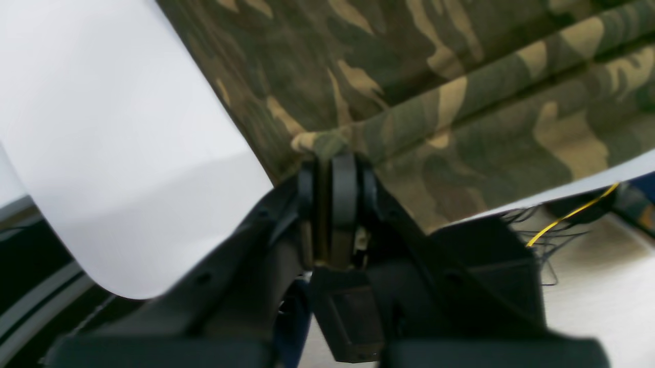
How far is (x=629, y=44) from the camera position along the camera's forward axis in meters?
0.148

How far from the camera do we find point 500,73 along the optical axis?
153 millimetres

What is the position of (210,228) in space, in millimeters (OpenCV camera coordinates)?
(-106, 36, 239)

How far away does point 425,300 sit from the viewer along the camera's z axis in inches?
2.40

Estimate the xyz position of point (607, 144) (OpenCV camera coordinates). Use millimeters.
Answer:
(162, -25, 161)

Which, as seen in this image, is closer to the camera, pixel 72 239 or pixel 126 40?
pixel 126 40

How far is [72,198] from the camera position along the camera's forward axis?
0.845 ft

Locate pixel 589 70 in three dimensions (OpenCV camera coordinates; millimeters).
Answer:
(142, -65, 151)

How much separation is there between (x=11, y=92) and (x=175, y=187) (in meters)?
0.159

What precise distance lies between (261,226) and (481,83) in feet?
0.477

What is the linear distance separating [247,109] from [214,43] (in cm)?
4.6

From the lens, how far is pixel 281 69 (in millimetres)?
183

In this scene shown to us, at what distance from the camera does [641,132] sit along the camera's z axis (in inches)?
6.19

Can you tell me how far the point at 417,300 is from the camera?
6.5 centimetres

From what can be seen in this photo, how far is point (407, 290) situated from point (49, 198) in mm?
351

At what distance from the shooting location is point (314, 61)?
17.8cm

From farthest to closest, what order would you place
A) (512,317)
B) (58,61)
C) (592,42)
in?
(58,61)
(592,42)
(512,317)

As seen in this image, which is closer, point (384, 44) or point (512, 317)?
point (512, 317)

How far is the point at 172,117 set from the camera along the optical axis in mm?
207

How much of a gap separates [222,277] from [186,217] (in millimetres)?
207

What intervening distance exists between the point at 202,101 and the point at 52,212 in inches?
8.46

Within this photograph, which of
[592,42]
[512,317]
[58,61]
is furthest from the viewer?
[58,61]

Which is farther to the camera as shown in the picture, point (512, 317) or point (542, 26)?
point (542, 26)
